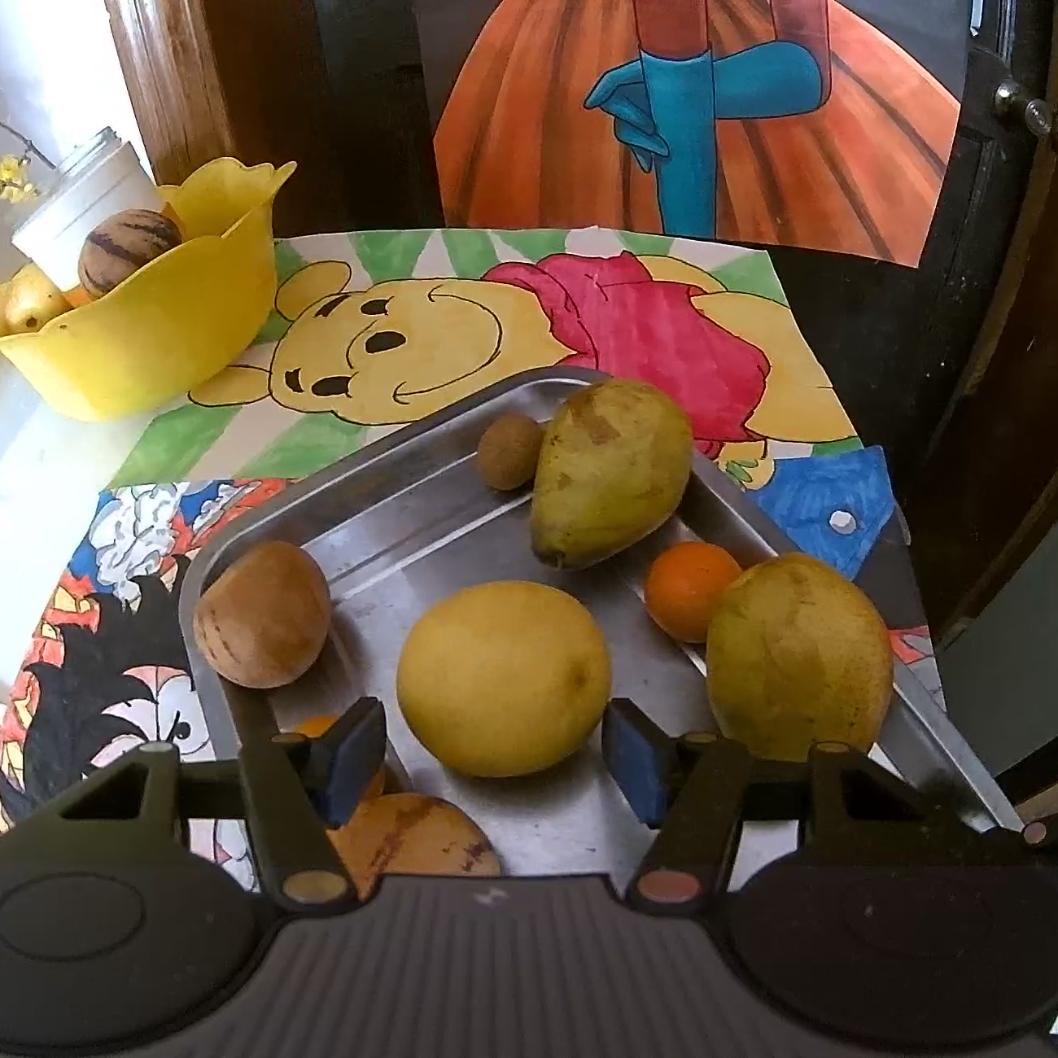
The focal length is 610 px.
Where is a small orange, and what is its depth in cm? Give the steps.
Pixel: (688, 578)
Edges: (663, 629), (709, 543)
Size in pixels = √((709 − 663)² + (629 − 543)²) = 98 px
Actual size ≈ 3.0 cm
Distance = focal length × actual size ÷ size in pixels = 610 × 3.0 ÷ 98 = 18.7 cm
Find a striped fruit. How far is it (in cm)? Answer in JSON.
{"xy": [127, 240], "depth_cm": 20.1}
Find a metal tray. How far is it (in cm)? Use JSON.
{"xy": [398, 523], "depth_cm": 23.5}
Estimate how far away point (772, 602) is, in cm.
13.6
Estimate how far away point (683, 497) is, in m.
0.22
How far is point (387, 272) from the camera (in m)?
0.36
